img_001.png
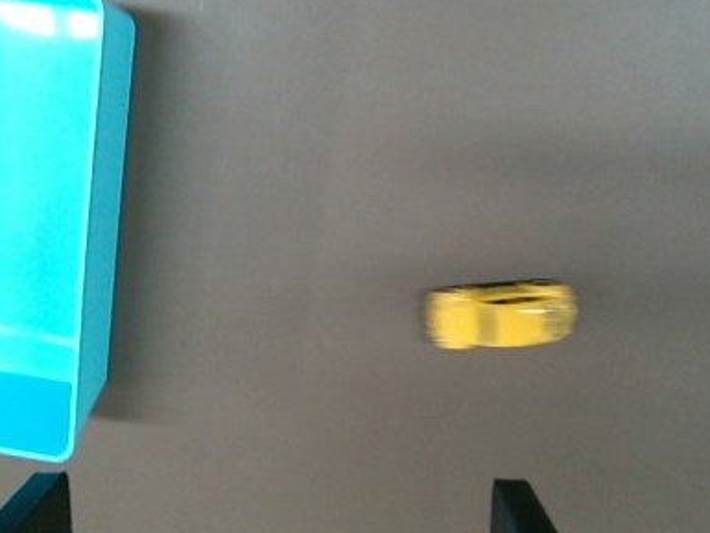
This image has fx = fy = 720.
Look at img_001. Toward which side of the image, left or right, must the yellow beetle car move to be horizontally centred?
left
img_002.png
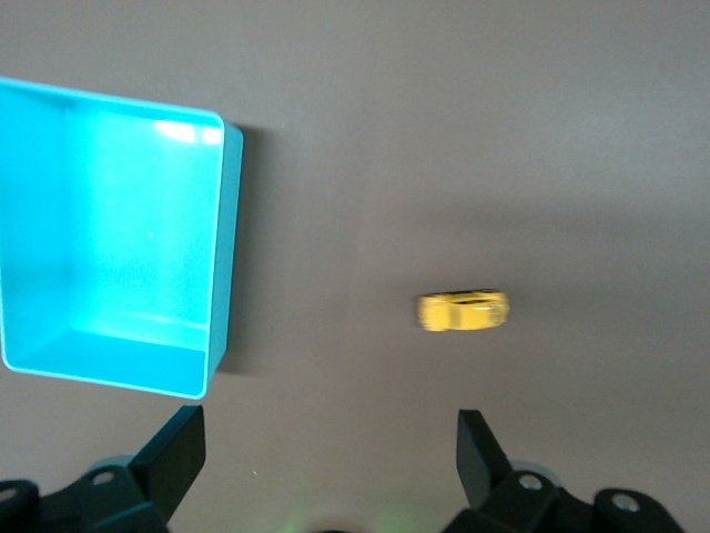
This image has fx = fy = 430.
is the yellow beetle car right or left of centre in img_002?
right
